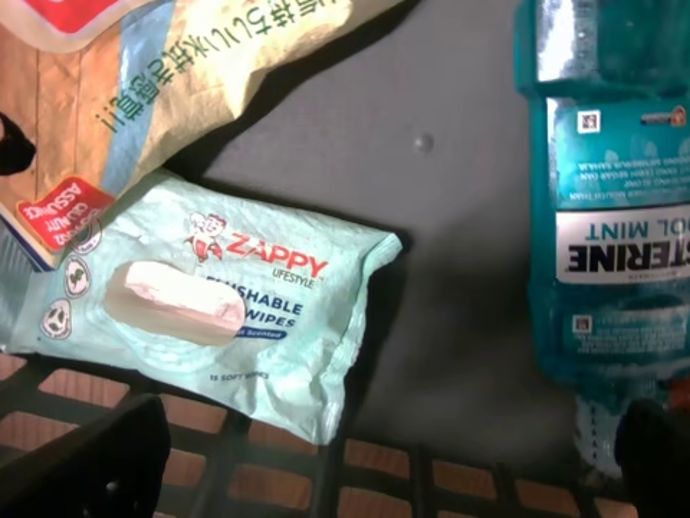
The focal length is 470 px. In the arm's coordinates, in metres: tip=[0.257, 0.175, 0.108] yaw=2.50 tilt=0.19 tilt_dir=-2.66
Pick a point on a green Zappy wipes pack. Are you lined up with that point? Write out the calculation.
Green Zappy wipes pack: pixel (295, 258)
Where the gripper would land: (371, 302)
Error right in the picture: about -0.025 m
Error up in the picture: about 0.017 m
Picture right, in the arm's axes = (cos(yaw), sin(yaw)) = (cos(2.50), sin(2.50)) = (-0.801, 0.598)
Picture up, in the arm's axes = (-sin(yaw), cos(yaw)) = (-0.598, -0.801)
Move = error right * picture right + error up * picture up = -0.025 * (-0.801, 0.598) + 0.017 * (-0.598, -0.801) = (0.010, -0.029) m
New position = tip + move = (0.257, 0.175) + (0.010, -0.029) = (0.267, 0.146) m
Distance to move = sqrt(0.010^2 + (-0.029)^2) = 0.031 m
Lined up (within 0.02 m)? 0.031 >= 0.02, so no
